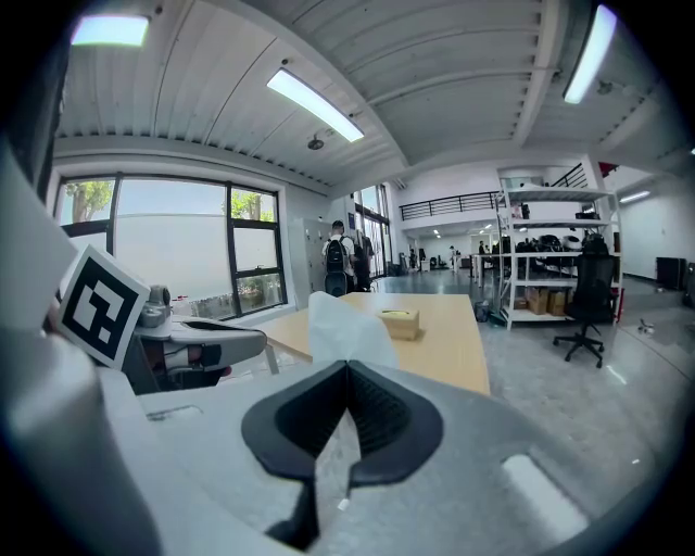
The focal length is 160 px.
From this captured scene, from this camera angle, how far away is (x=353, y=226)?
169.27 inches

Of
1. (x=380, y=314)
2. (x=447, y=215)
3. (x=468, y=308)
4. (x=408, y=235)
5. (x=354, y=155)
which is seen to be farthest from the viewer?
(x=408, y=235)

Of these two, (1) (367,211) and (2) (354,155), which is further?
(1) (367,211)

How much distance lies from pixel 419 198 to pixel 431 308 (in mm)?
4963

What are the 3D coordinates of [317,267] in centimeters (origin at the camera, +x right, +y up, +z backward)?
(-52.7, 22.0, -265.8)

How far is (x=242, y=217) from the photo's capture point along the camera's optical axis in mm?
2270

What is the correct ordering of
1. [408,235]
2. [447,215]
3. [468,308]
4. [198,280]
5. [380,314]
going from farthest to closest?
[408,235]
[447,215]
[198,280]
[468,308]
[380,314]

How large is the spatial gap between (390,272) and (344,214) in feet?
7.333

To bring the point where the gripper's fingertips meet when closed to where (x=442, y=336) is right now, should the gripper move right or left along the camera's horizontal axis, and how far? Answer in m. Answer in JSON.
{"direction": "right", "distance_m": 0.337}

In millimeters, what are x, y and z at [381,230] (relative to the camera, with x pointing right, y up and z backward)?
(1007, 1583, -4979)

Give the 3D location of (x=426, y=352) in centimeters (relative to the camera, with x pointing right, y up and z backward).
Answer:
(23.1, -21.6, -44.7)

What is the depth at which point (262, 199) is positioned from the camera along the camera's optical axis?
2.531 m

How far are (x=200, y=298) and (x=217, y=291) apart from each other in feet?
0.882

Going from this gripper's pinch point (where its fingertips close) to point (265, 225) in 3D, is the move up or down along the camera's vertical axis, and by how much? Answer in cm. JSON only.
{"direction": "up", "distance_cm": 102.0}

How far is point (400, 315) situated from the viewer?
553 mm

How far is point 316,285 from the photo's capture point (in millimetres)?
2632

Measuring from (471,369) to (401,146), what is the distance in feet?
9.611

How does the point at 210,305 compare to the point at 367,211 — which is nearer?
the point at 210,305

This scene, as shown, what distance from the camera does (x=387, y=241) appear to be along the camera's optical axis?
504.0cm

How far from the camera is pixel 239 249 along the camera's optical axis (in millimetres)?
2254

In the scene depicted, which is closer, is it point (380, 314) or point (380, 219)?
point (380, 314)

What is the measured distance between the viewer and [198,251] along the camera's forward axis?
177.2 cm

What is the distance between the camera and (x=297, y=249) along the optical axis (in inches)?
100.86

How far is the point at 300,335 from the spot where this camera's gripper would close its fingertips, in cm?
63.9

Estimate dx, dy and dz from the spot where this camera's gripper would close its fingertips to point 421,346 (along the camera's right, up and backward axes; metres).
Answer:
(0.238, -0.158, -0.374)

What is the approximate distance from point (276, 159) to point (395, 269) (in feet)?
13.510

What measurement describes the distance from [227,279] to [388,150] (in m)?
3.232
